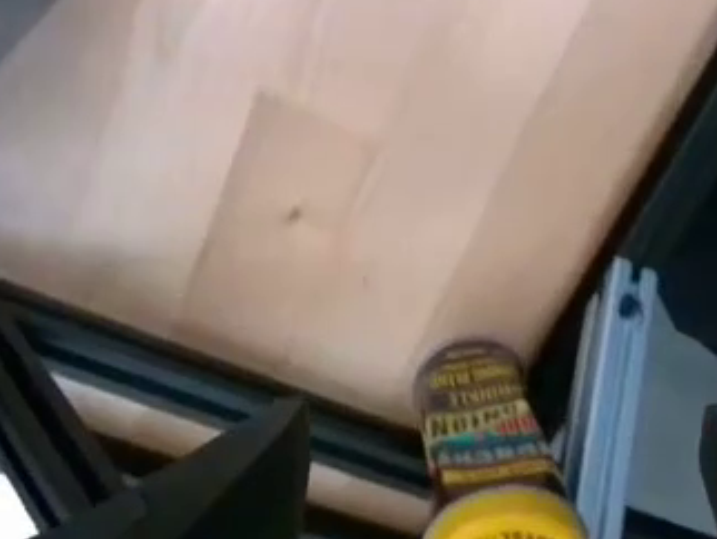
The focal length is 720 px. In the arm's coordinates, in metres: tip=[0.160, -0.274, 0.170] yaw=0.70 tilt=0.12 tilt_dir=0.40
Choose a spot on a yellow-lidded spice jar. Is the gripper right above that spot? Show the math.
Yellow-lidded spice jar: pixel (499, 526)
Going straight down, the gripper lands at: (397, 185)
Gap right in the image ≈ 0.019 m
Gap up in the image ≈ -0.075 m
Image right, in the arm's axes = (cos(yaw), sin(yaw)) = (cos(0.70), sin(0.70)) = (0.765, 0.644)
Image up, in the arm's axes = (-sin(yaw), cos(yaw)) = (-0.644, 0.765)
Move = gap right * image right + gap up * image up = 0.019 * (0.765, 0.644) + (-0.075) * (-0.644, 0.765) = (0.063, -0.045) m
New position = tip + move = (0.160, -0.274) + (0.063, -0.045) = (0.223, -0.319) m
Distance to move = sqrt(0.063^2 + (-0.045)^2) = 0.077 m
Lined up (within 0.02 m)? 0.077 >= 0.02, so no
